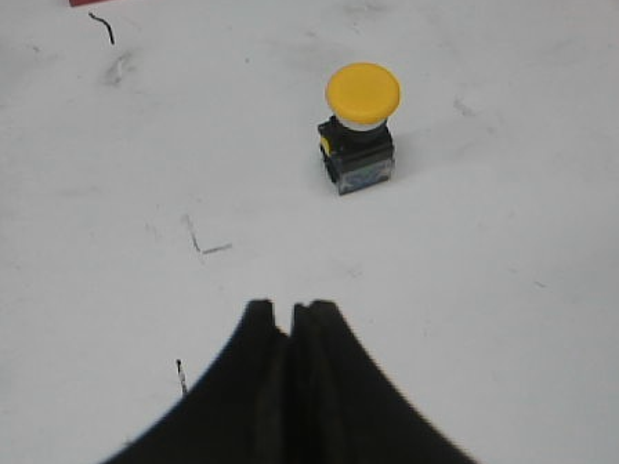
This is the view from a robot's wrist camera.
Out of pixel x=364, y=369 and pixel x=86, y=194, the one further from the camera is pixel x=86, y=194.
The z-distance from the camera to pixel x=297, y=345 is 11.7cm.
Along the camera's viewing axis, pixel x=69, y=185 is 40.4cm out.
